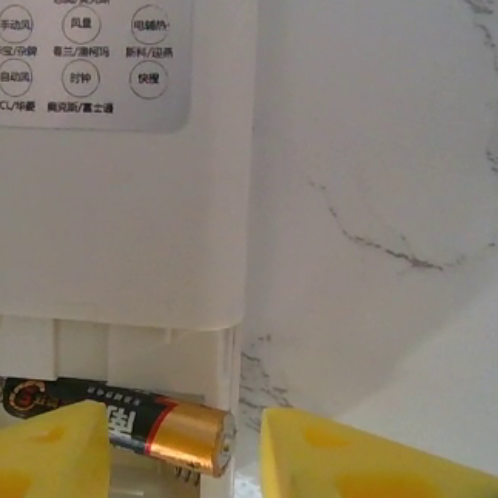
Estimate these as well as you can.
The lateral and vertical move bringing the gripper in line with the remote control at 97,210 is 1.5 centimetres to the left and 2.8 centimetres up.
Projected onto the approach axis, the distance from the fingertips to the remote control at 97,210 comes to 2.1 centimetres.
